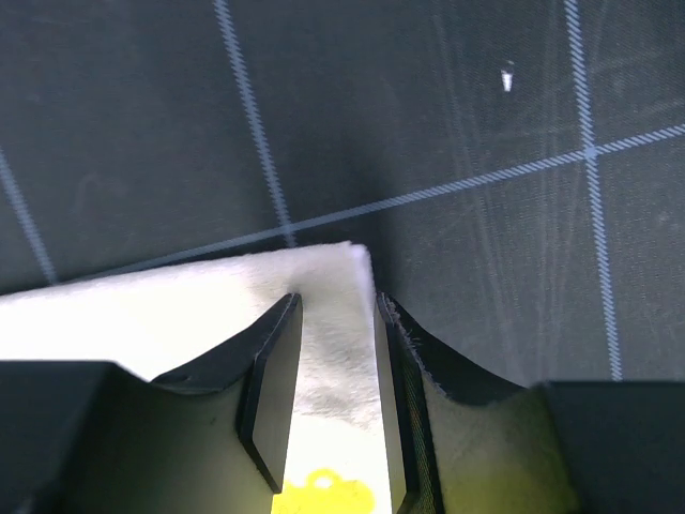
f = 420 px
Pixel (527, 96) and pixel (104, 191): which one is nearer to the camera?
Answer: pixel (527, 96)
Tell me if the towel located at (161, 311) is nearer to the camera than 10 inches.
Answer: Yes.
how far is the towel located at (161, 311) from pixel (305, 66) in real life
Give it in inches. Number only.
Answer: 4.1
What is the true 3D distance from pixel (284, 358) to pixel (460, 119)? Give it in inches. Number only.
Answer: 3.7
In this picture, how far from the camera is pixel (284, 358)? Give it in inches. Number only.
Answer: 4.1
Depth estimate for pixel (305, 66), please. Give it in inches. Number only.
Answer: 5.4
Estimate depth: pixel (230, 88). Give it in inches. Number only.
Answer: 5.6
how far apart pixel (104, 191) and pixel (527, 96)
Give it in inches. Number only.
Answer: 6.1
